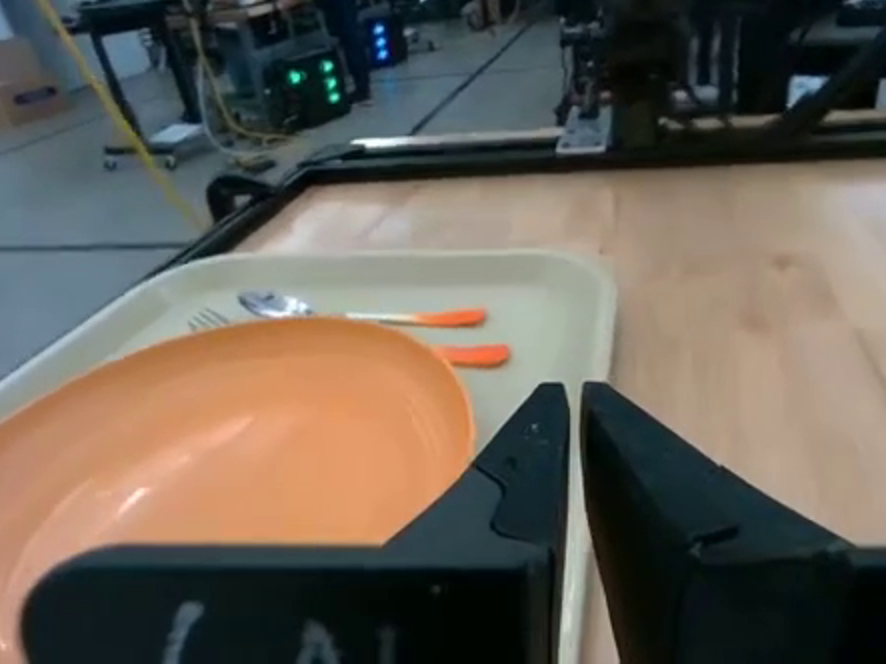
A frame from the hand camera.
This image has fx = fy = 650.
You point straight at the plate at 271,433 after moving 141 millimetres to the left and 124 millimetres down.
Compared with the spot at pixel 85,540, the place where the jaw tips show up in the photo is higher.
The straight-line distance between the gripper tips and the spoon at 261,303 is 407 millimetres.
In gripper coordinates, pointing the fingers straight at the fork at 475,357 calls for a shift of 34 millimetres to the left and 101 millimetres down.
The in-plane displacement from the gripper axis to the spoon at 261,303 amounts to 194 millimetres to the left and 99 millimetres down.
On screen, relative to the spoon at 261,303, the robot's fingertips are lower.
